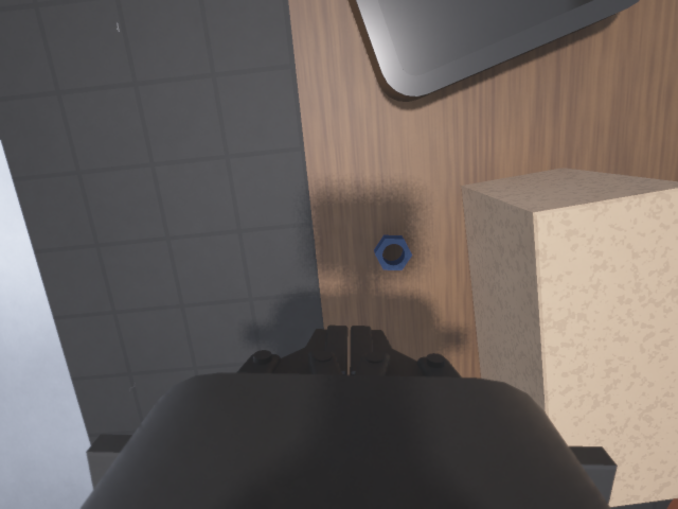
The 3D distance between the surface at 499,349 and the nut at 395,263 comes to 62 mm.
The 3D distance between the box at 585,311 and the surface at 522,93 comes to 112 mm.
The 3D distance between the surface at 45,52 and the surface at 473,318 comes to 245 mm.
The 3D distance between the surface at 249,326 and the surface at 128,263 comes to 71 mm.
